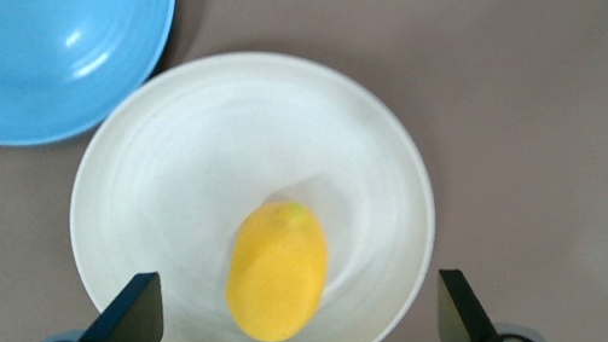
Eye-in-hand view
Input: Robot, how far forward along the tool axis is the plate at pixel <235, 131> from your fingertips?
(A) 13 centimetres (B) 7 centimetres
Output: A
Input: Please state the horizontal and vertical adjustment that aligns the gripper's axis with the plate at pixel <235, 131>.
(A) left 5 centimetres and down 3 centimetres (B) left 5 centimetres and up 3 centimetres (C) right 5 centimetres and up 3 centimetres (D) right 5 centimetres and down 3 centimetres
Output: B
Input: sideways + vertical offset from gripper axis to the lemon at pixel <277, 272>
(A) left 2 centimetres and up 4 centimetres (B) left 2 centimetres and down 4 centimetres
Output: B
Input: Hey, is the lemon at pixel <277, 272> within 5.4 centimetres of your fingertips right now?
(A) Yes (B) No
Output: B
